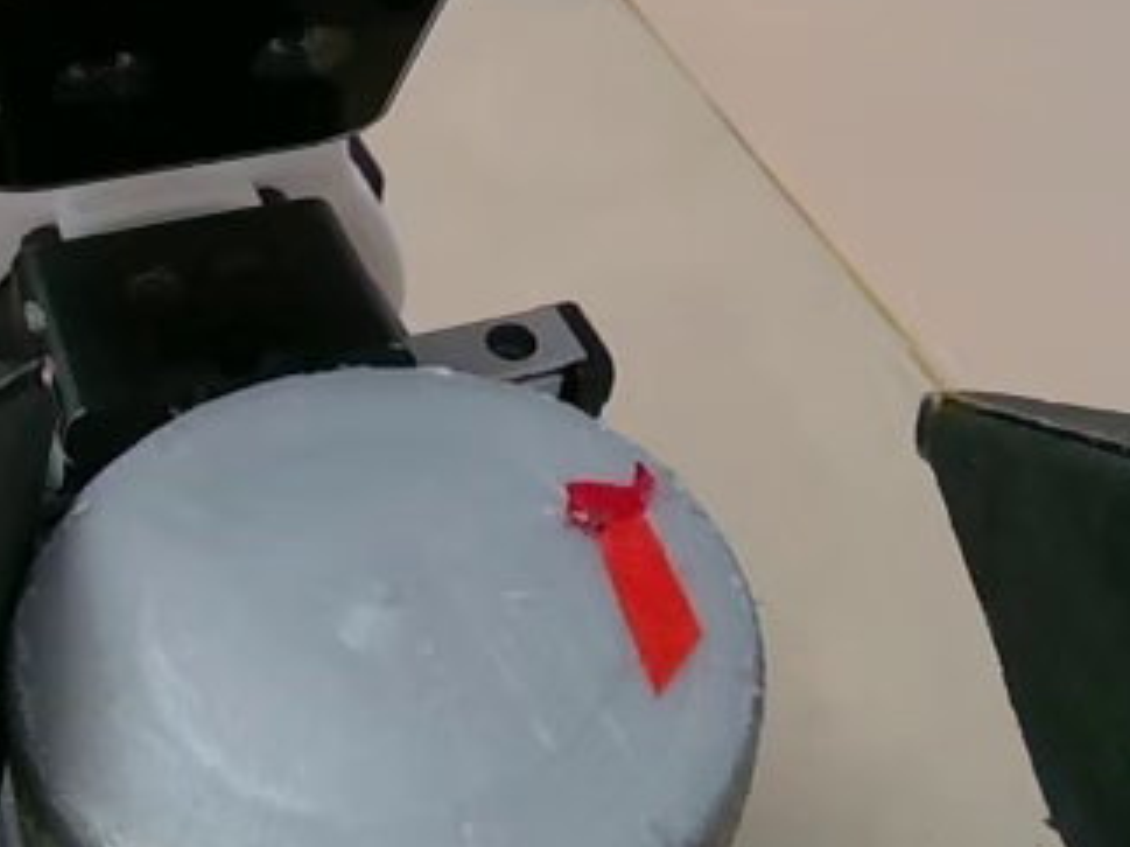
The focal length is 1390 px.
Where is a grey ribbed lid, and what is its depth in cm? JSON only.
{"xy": [341, 726], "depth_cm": 7.7}
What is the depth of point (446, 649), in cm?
8.1
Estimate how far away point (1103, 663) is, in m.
0.079
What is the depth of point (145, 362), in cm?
13.2
